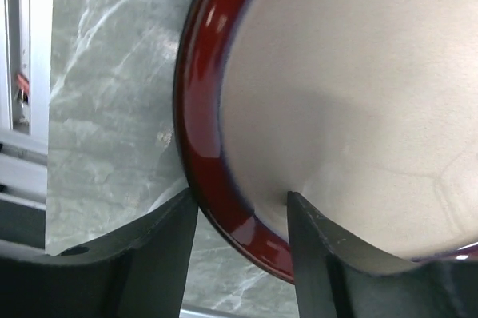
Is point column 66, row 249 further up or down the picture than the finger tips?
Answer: down
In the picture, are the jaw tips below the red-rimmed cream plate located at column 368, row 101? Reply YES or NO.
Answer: YES
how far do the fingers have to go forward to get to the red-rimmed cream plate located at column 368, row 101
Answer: around 23 mm
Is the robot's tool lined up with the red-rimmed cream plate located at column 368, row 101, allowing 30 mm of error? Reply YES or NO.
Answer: NO
